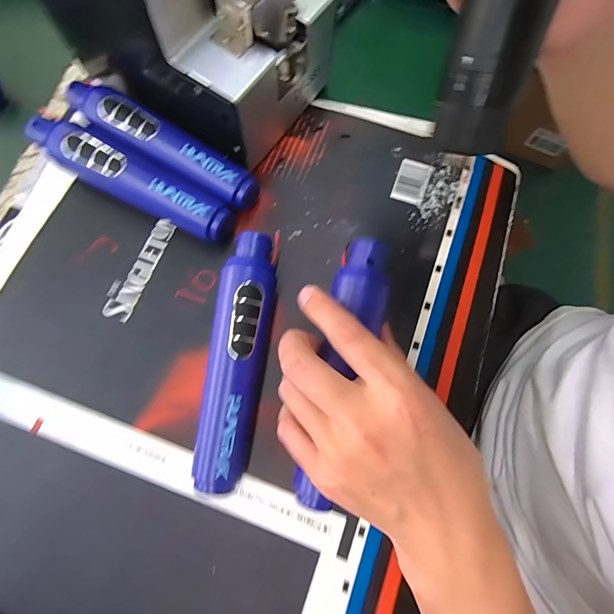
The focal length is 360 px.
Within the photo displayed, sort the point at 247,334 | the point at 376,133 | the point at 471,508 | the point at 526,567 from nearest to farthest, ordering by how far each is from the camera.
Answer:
the point at 471,508
the point at 247,334
the point at 376,133
the point at 526,567

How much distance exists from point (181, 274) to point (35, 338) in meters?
0.115

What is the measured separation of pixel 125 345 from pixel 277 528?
170 millimetres

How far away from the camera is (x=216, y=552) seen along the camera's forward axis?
0.974 ft

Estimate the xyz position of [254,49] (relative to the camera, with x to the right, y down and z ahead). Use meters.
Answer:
(-0.035, -0.173, 0.238)

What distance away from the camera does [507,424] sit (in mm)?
366

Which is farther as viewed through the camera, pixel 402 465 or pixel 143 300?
pixel 143 300

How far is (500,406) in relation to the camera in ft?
1.245

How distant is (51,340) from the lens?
267 mm

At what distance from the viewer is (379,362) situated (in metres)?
0.183

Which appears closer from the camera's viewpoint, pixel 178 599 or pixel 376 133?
pixel 178 599

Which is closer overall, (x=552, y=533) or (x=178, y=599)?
(x=178, y=599)

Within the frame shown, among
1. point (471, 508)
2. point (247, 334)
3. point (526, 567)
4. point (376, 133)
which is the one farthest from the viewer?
point (526, 567)

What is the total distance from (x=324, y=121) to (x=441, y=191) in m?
0.121

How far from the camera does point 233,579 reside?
0.283 metres

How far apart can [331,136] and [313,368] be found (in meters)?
0.225

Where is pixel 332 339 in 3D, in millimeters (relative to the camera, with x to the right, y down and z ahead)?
(14, 18, 198)

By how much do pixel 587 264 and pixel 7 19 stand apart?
1149mm

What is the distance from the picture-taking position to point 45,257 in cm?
28.0

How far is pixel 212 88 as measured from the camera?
0.757 feet

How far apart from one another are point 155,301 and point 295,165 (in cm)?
16.3

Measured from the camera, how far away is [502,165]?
31.2 cm

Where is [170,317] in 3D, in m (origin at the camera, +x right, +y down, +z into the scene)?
(-0.106, 0.008, 0.277)
